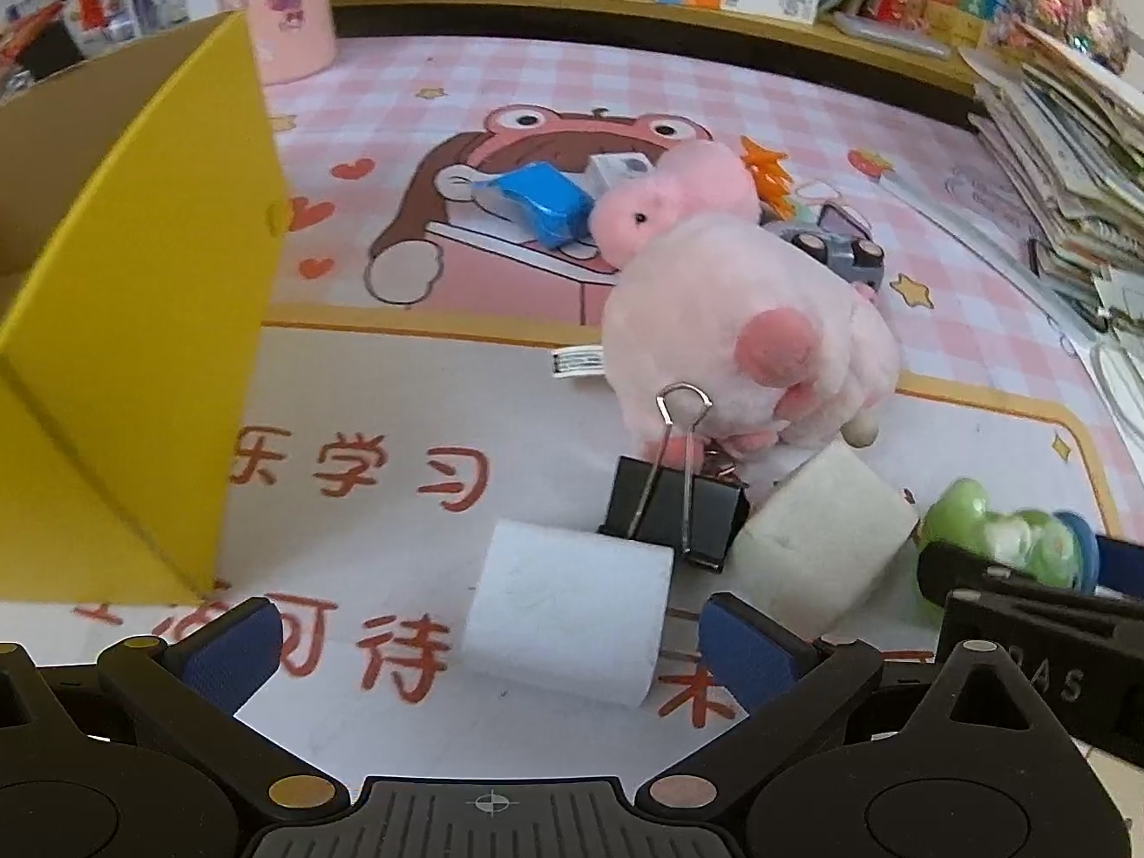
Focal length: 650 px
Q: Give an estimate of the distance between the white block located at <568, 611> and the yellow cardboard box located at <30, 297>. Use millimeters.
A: Looks like 146 millimeters.
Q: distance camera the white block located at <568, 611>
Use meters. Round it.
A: Maybe 0.16 meters.
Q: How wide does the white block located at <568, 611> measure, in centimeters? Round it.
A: 5 centimeters wide.
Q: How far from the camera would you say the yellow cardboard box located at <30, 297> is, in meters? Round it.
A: About 0.11 meters.
